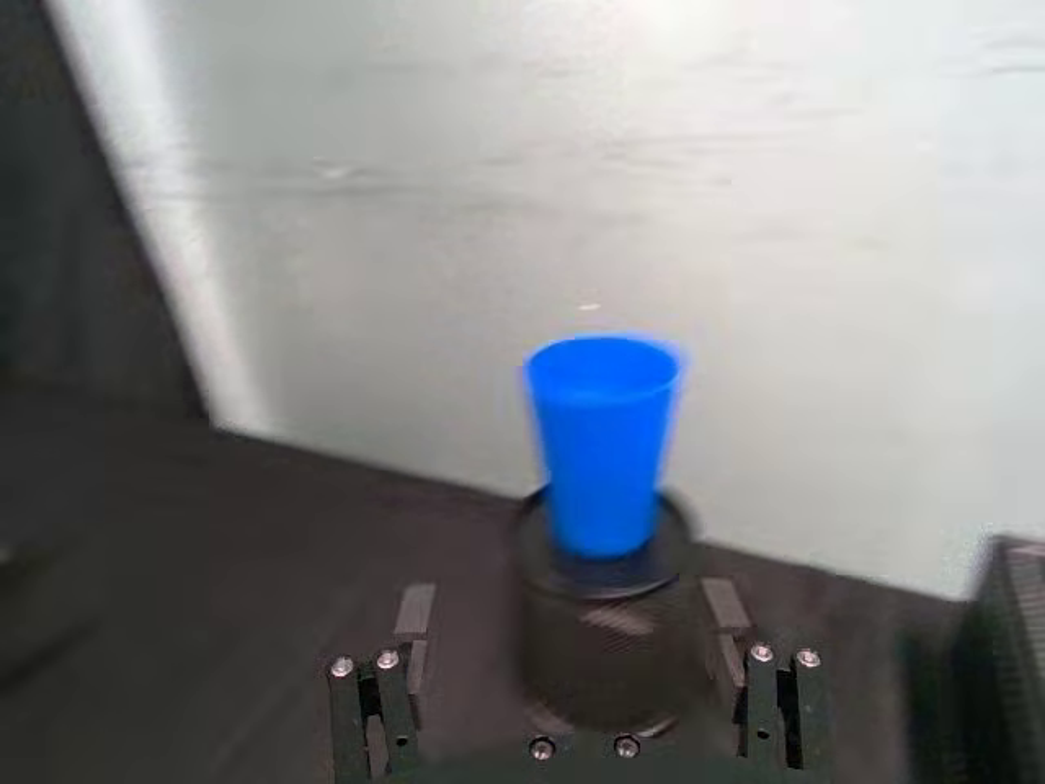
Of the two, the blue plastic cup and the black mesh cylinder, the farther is the black mesh cylinder.
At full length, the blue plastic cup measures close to 96mm.
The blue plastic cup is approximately 49mm in width.
